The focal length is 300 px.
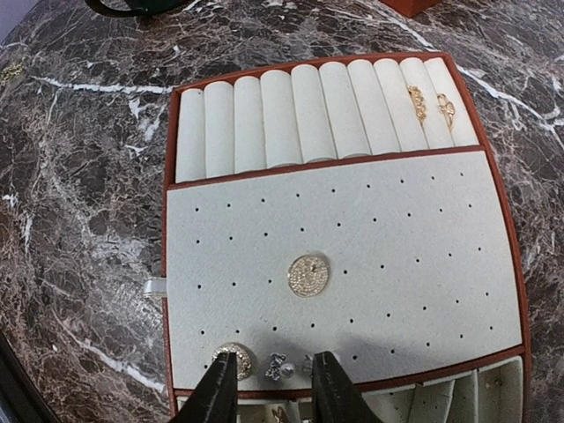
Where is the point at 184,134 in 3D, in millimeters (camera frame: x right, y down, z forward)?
(-45, -39, 143)

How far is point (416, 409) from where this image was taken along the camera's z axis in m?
0.097

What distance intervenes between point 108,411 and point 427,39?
0.306 m

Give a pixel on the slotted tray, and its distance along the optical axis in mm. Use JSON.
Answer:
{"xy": [315, 115], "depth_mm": 133}

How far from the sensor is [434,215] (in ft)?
0.362

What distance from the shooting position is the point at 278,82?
0.143m

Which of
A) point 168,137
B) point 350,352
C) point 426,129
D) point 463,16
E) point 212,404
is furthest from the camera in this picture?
point 463,16

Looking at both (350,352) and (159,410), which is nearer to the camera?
(350,352)

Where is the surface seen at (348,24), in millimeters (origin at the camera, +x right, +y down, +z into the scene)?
(51, -129, 176)

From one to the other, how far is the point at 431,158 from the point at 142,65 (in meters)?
0.206

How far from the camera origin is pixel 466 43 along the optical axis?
0.158 meters

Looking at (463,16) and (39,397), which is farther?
(463,16)

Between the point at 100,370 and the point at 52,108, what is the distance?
21.8 cm

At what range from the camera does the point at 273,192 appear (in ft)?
0.407

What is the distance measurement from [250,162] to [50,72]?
0.268 meters

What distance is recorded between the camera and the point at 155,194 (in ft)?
0.527

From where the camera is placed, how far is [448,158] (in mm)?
115

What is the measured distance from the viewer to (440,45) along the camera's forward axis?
6.32 inches

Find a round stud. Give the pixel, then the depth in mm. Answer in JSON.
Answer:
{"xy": [309, 275], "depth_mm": 112}

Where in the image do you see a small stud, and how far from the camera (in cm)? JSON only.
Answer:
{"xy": [280, 366], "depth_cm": 10.3}
